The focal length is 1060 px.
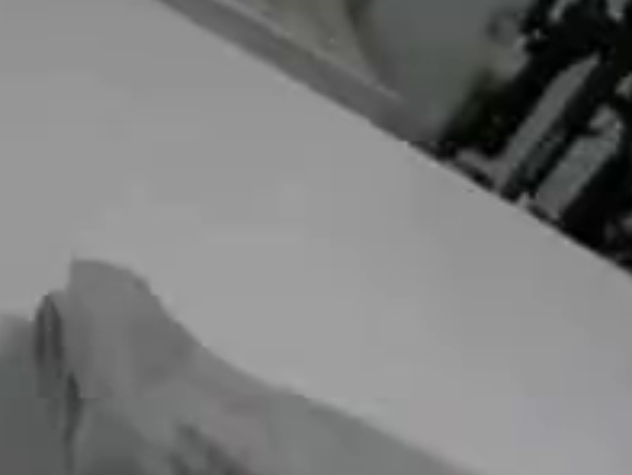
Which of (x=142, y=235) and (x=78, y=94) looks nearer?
(x=142, y=235)

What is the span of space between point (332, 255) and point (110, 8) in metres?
0.198

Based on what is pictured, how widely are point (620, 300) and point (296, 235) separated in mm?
268

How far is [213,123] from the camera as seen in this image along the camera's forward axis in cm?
49.3

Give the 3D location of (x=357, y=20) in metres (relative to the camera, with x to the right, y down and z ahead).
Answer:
(0.043, -0.247, 1.248)

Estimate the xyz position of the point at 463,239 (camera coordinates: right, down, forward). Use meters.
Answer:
(0.073, 0.001, 0.564)

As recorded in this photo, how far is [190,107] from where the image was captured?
19.40 inches

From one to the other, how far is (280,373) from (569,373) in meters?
0.196

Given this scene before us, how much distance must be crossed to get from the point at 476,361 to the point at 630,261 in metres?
0.903

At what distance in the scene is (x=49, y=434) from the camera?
248mm

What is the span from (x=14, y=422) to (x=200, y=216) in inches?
6.68

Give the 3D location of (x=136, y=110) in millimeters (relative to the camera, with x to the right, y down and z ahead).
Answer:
(-78, -54, 453)

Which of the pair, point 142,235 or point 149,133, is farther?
point 149,133

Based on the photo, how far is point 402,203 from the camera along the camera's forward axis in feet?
1.816

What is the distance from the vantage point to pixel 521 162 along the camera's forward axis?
1172 mm

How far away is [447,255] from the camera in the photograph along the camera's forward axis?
527 mm

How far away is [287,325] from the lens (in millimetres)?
367

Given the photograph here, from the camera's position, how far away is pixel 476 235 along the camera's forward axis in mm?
578

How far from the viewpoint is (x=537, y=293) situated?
55.8cm

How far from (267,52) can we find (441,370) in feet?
1.952
